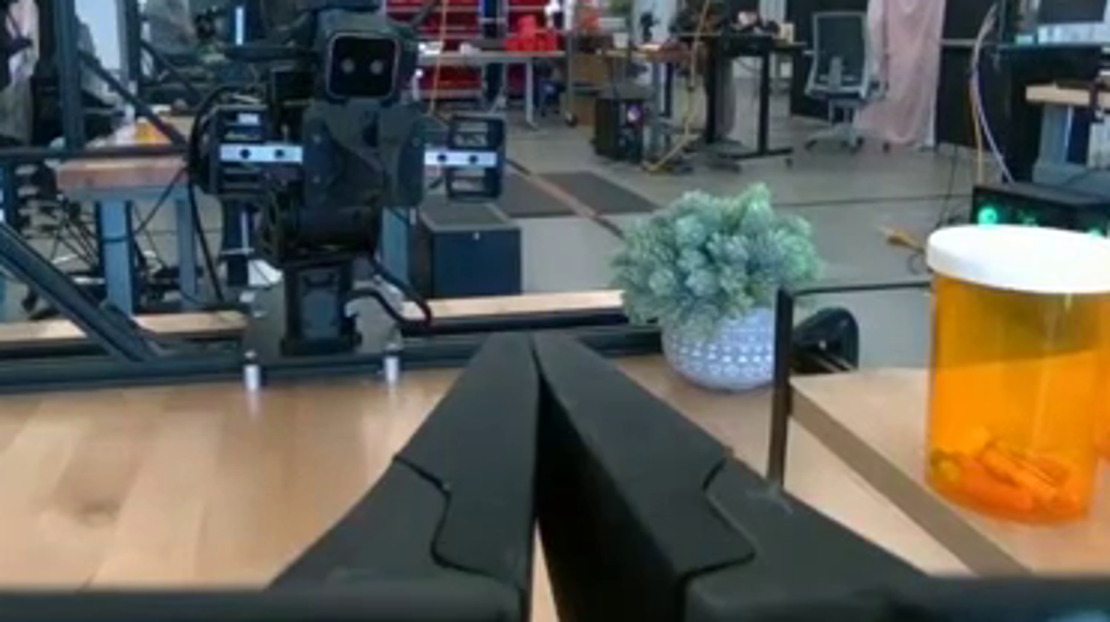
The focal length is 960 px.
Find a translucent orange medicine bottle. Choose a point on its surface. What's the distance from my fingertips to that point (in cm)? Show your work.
Where the fingertips would meet: pixel (549, 377), depth ≈ 10.9 cm
Translucent orange medicine bottle: pixel (1033, 282), depth ≈ 22.3 cm
Ahead = object depth − fingertip depth = 22.3 − 10.9 = 11.4 cm
Right of the fingertips ≈ 12.4 cm
Down from the fingertips ≈ -0.2 cm
Distance = √(ahead² + right² + down²) = √(11.4² + 12.4² + (-0.2)²) = 16.8 cm
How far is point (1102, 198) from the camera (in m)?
3.250
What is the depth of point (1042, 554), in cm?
22.5
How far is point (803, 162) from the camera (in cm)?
572.6
